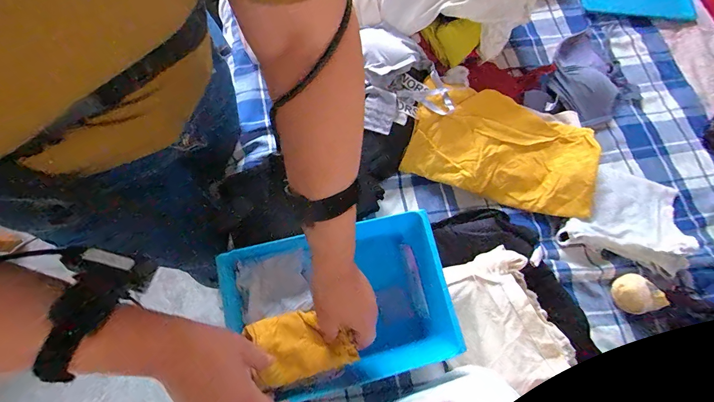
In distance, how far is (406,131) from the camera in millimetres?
588

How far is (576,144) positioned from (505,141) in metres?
0.12

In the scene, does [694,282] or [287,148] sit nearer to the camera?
[287,148]

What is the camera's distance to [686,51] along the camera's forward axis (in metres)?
0.76

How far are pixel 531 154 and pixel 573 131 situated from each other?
82mm

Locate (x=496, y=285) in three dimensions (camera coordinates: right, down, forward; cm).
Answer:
(20.1, 12.2, 48.2)

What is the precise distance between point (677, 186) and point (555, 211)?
1.017 feet

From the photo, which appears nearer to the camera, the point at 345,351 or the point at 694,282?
the point at 345,351

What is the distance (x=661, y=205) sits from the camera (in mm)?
636

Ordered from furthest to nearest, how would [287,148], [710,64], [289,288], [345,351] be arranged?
[710,64]
[289,288]
[345,351]
[287,148]

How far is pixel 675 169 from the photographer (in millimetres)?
676

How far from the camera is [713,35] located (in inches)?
30.00

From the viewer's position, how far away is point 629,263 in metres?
0.60

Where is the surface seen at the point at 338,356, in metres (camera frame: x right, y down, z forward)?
(-0.022, 0.183, 0.393)

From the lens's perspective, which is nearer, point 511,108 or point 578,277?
point 578,277

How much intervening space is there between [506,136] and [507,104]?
0.07m

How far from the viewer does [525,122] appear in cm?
62.5

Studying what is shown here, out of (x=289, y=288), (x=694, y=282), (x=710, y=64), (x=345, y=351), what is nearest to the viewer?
(x=345, y=351)

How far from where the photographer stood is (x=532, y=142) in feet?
2.01

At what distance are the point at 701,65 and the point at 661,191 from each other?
36.4 cm

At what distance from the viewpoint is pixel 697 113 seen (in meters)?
0.70

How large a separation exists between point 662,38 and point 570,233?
1.943 feet

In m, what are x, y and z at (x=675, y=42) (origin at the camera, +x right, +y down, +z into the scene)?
(0.736, -0.366, 0.774)
